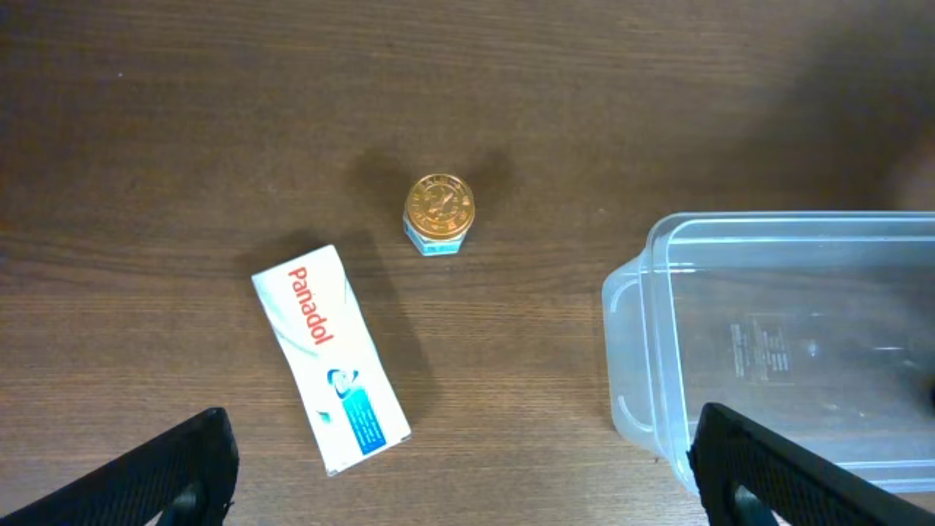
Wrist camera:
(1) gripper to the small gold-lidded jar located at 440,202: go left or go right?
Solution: Left.
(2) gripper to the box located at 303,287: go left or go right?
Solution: Left.
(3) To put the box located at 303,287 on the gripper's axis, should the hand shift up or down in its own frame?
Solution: Down.
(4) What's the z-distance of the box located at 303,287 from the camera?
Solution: 274 mm.
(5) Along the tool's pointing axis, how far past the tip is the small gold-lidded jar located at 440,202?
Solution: 188 mm.
